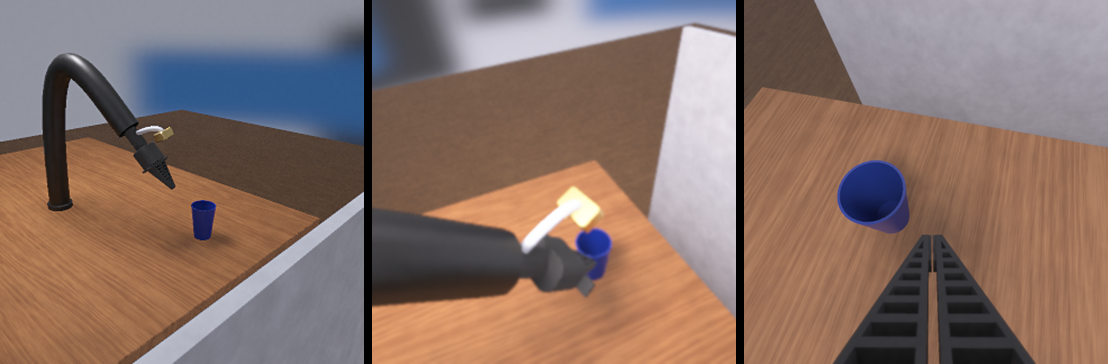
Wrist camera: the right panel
Prompt: Which is nearer to the camera, would you say: point [808, 103] or point [817, 307]?
Response: point [817, 307]

Prompt: Which is nearer to the camera, would you say: point [1026, 61] or the cup seen at [874, 196]?
Response: the cup seen at [874, 196]

Prompt: Which is nearer to the camera, would you say: point [939, 194] or point [775, 29]?
Response: point [939, 194]

Prompt: Which is nearer to the camera, would you say: point [1008, 196] or point [943, 54]?
Response: point [1008, 196]

